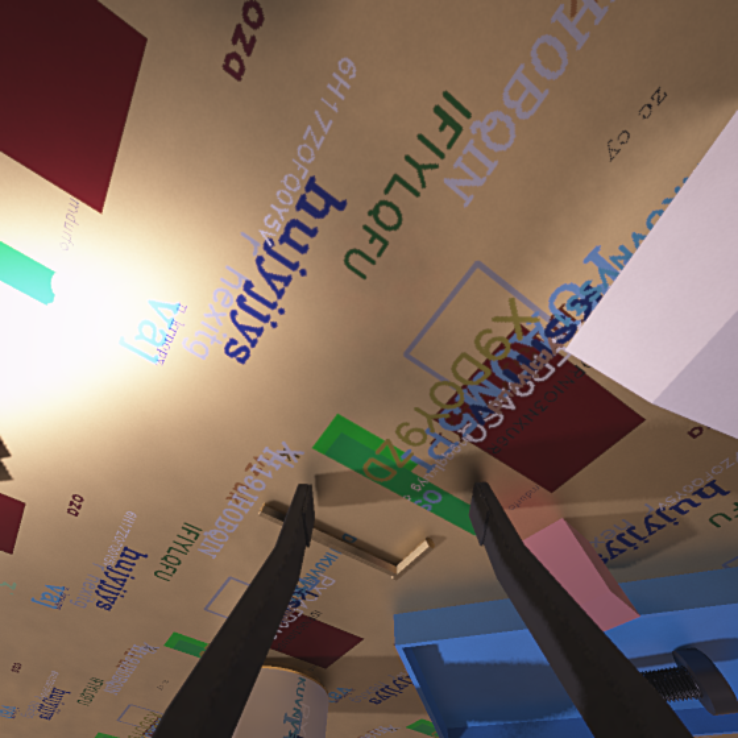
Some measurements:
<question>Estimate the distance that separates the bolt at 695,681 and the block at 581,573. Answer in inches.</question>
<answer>4.8</answer>
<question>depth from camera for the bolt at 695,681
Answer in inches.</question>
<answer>5.8</answer>
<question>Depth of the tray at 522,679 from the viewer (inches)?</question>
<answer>7.0</answer>
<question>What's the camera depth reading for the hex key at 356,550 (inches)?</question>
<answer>5.3</answer>
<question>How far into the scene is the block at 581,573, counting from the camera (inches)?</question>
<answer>4.3</answer>
